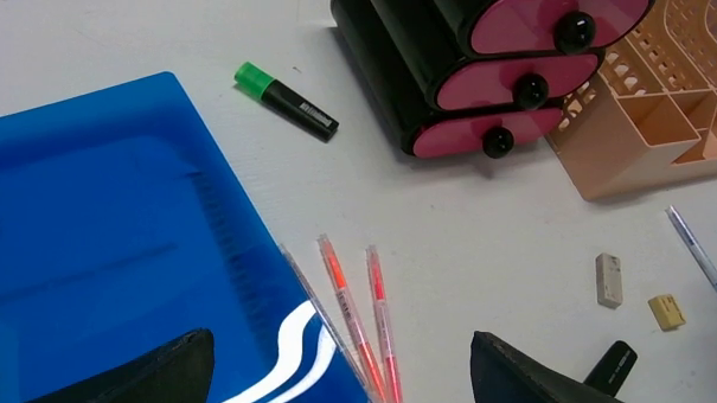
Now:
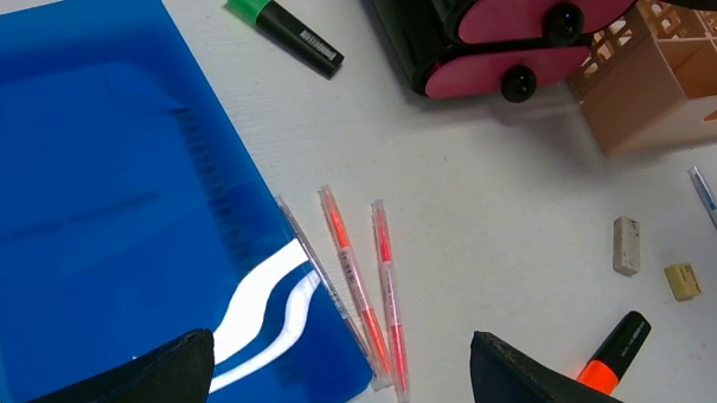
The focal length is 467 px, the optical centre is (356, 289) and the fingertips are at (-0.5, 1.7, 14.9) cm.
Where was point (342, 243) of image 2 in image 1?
[339, 284]
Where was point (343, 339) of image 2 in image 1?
[341, 370]
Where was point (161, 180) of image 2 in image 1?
[179, 234]
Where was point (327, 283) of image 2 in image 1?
[326, 320]
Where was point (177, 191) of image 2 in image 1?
[192, 243]
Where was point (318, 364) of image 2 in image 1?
[318, 393]
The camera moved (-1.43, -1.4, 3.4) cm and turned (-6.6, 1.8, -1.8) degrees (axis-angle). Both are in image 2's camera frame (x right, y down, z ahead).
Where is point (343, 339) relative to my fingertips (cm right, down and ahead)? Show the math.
In image 1: (341, 370)
Lens distortion: small
With the camera's turn undone = (341, 370) rotated by (6.6, -1.8, 1.8) degrees = (325, 315)
Parallax in y = 315 - 339 = -24 px
Pixels from centre = 315 - 289 = 26 px
Depth = (focal length * move down - pixels from centre * move ahead) / parallax = (467 * (-1.4) - 26 * 3.4) / (-24) = (-653.8 - 88.4) / (-24) = -742.2 / (-24) = 30.9 cm
Right of the camera = (x - centre x) * depth / focal length = (343 - 356) * 30.9 / 467 = -0.9 cm
Down from the camera = (y - centre y) * depth / focal length = (339 - 289) * 30.9 / 467 = 3.3 cm
From the fingertips = (right, down, depth) - fingertips = (-0.9, 3.3, 30.9) - (-0.5, 1.7, 14.9) = (-0.4, 1.6, 16.0) cm
If I closed now, would that point be between the fingertips? no
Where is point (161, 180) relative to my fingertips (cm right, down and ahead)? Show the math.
In image 1: (179, 234)
Lens distortion: small
With the camera's turn undone = (179, 234) rotated by (6.6, -1.8, 1.8) degrees = (161, 171)
Parallax in y = 171 - 180 = -9 px, too small to triangulate
Depth ≈ 29.7 cm
Right of the camera = (x - centre x) * depth / focal length = (161 - 356) * 29.7 / 467 = -12.4 cm
Down from the camera = (y - centre y) * depth / focal length = (180 - 289) * 29.7 / 467 = -6.9 cm
From the fingertips = (right, down, depth) - fingertips = (-12.4, -6.9, 29.7) - (-0.5, 1.7, 14.9) = (-11.9, -8.6, 14.8) cm
If I closed now, would that point be between the fingertips? no
